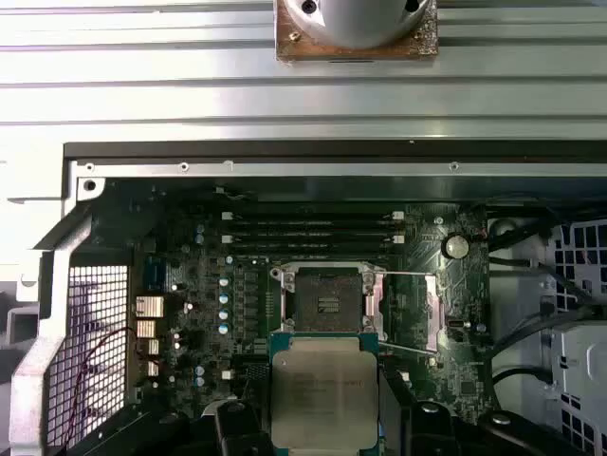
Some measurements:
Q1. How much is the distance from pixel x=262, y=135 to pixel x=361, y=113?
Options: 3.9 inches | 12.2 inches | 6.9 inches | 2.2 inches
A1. 3.9 inches

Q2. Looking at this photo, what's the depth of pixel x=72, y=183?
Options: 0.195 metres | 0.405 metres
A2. 0.195 metres

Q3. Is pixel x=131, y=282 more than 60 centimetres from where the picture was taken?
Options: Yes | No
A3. No

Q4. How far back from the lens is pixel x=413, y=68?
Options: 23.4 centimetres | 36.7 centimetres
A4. 36.7 centimetres

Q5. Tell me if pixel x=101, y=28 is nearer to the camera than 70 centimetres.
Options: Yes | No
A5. Yes

